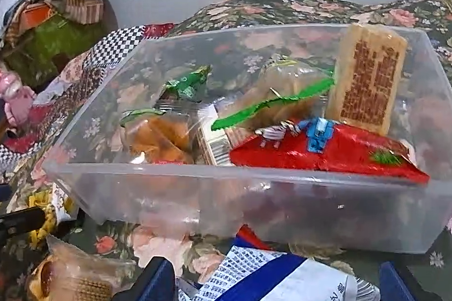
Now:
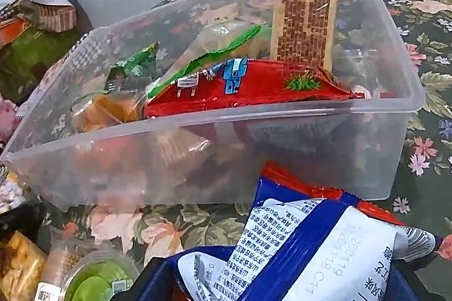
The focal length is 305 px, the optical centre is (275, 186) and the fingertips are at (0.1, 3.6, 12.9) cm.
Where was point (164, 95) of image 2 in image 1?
[248, 143]
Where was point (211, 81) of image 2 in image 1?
[296, 136]
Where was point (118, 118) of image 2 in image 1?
[170, 141]
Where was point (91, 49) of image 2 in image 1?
[137, 61]
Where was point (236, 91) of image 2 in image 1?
[320, 151]
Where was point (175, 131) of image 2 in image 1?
[252, 178]
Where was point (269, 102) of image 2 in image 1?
[355, 171]
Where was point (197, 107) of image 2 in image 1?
[282, 162]
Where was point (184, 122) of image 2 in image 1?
[271, 177]
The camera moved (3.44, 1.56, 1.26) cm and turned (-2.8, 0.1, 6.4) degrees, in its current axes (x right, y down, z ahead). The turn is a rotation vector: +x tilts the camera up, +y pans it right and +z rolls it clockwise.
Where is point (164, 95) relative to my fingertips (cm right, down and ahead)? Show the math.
Same point in image 1: (248, 143)
Lens distortion: too large to triangulate
Depth by eye: about 12.5 cm
Right of the camera: about -5.0 cm
Down from the camera: about -4.0 cm
Offset = (right, down, depth) - fingertips = (-5.0, -4.0, 12.5) - (0.1, 3.6, 12.9) = (-5.1, -7.6, -0.4) cm
Is that point where the fingertips would close? no
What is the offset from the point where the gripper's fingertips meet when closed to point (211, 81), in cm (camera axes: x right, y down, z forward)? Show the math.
Same point in image 1: (296, 136)
Lens distortion: small
Corrected for the turn = (296, 136) rotated by (2.8, -0.1, -6.4) degrees = (289, 119)
Disparity in x = 289 - 211 = 78 px
Pixels from centre = 289 - 275 = 14 px
Depth = (focal length * move right - pixels from centre * move ahead) / disparity = (305 * 3.44 - 14 * 1.26) / 78 = (1049.2 - 17.64) / 78 = 1031.56 / 78 = 13.2 cm
Right of the camera: about -2.9 cm
Down from the camera: about -4.8 cm
Offset = (right, down, depth) - fingertips = (-2.9, -4.8, 13.2) - (0.1, 3.6, 12.9) = (-3.0, -8.4, 0.3) cm
Is that point where the fingertips would close? no
